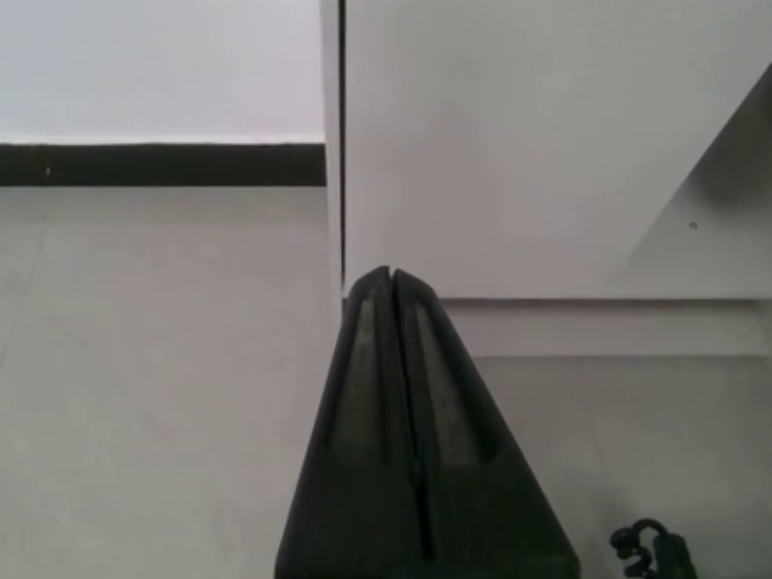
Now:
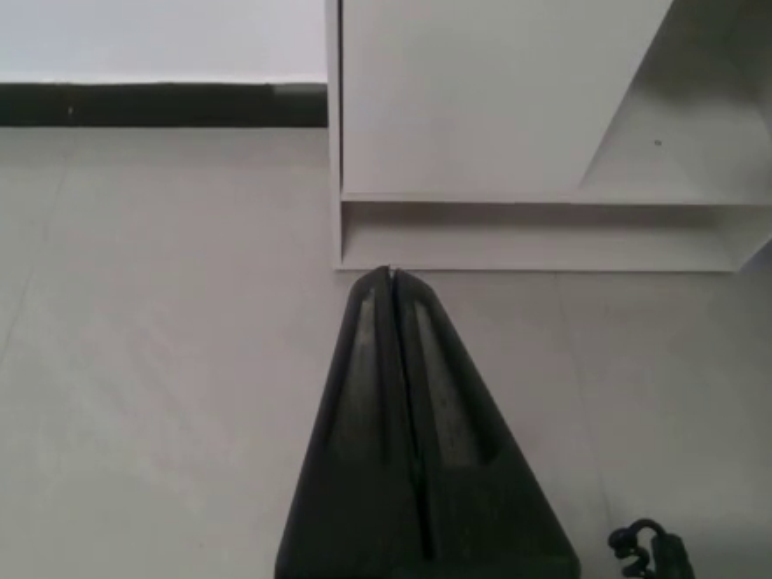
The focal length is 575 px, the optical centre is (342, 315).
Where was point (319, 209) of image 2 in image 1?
[318, 280]
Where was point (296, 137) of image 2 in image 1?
[293, 197]
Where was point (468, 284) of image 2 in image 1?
[482, 371]
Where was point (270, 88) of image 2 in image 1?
[265, 148]
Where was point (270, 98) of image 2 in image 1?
[265, 157]
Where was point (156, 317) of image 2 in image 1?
[139, 413]
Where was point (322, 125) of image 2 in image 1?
[323, 184]
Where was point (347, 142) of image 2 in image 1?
[351, 245]
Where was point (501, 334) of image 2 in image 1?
[519, 432]
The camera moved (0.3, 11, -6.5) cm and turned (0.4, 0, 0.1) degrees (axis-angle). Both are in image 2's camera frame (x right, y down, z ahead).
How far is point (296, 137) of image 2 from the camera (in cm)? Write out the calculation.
In image 1: (293, 197)
Lens distortion: small
Without the rotation = (293, 197) rotated by (-0.4, 0, -0.1) degrees = (293, 201)
Disparity in y = 201 − 137 = 64 px
Pixels from centre = 201 − 315 = -114 px
Depth = (focal length × move down − pixels from centre × move ahead) ÷ disparity = (575 × 11 − (-114) × (-6.5)) ÷ 64 = (6325 − 741) ÷ 64 = 5584 ÷ 64 = 87.2 cm
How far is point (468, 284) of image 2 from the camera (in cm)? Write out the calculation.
In image 1: (482, 371)
Lens distortion: small
Without the rotation = (482, 371) rotated by (-0.4, 0, -0.1) degrees = (482, 375)
Disparity in y = 375 − 284 = 91 px
Pixels from centre = 375 − 315 = 60 px
Depth = (focal length × move down − pixels from centre × move ahead) ÷ disparity = (575 × 11 − 60 × (-6.5)) ÷ 91 = (6325 − (-390)) ÷ 91 = 6715 ÷ 91 = 73.8 cm
